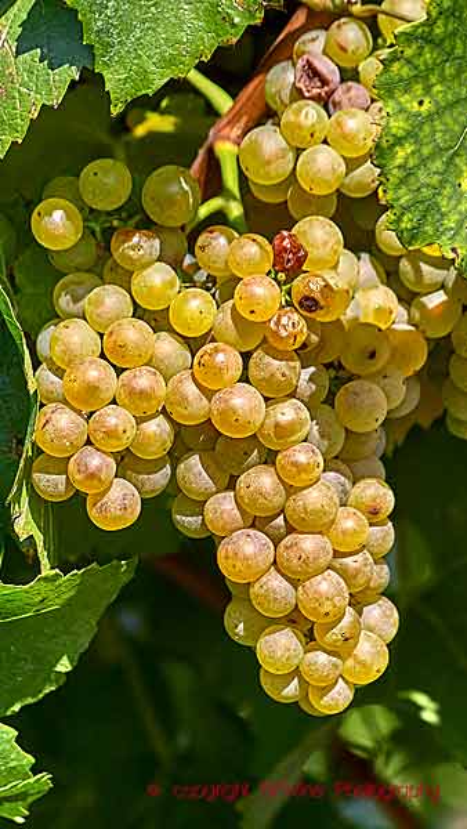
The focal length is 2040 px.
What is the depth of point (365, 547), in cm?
48.2
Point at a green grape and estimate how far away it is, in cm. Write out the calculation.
Location: (170, 196)
Opposite edges: (167, 165), (174, 227)
Size in the image = √((174 − 167)² + (227 − 165)²) = 62 px
Real size ≈ 1.5 cm
Distance from the camera = focal length × real size / size in the image = 2040 × 1.5 / 62 = 49.4 cm
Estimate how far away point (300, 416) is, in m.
0.47
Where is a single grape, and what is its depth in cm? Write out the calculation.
Location: (105, 184)
Opposite edges: (80, 191), (130, 177)
Size in the image = √((130 − 80)² + (191 − 177)²) = 52 px
Real size ≈ 1.2 cm
Distance from the camera = focal length × real size / size in the image = 2040 × 1.2 / 52 = 47.1 cm
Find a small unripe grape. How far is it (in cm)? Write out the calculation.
Location: (303, 554)
Opposite edges: (277, 558), (332, 551)
Size in the image = √((332 − 277)² + (558 − 551)²) = 55 px
Real size ≈ 1.3 cm
Distance from the camera = focal length × real size / size in the image = 2040 × 1.3 / 55 = 48.2 cm
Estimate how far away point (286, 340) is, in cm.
46.4
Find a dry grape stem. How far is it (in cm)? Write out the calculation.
Location: (253, 96)
Opposite edges: (198, 181), (310, 10)
Size in the image = √((310 − 198)² + (181 − 10)²) = 204 px
Real size ≈ 5.1 cm
Distance from the camera = focal length × real size / size in the image = 2040 × 5.1 / 204 = 51.0 cm
